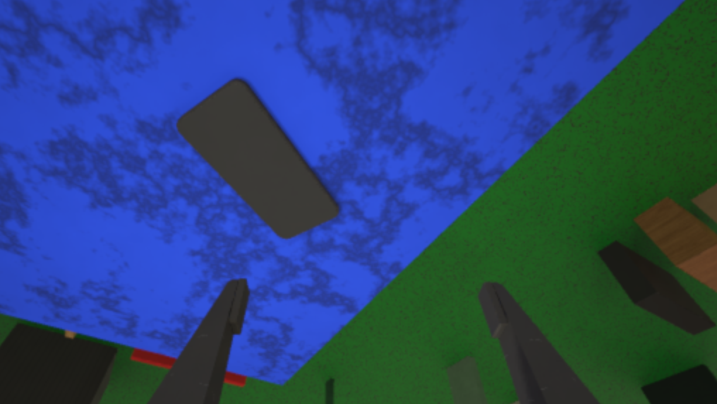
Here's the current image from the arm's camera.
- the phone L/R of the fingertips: Left.
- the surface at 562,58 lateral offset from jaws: 16.5 cm to the right.
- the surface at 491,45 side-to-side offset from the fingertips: 10.8 cm to the right.
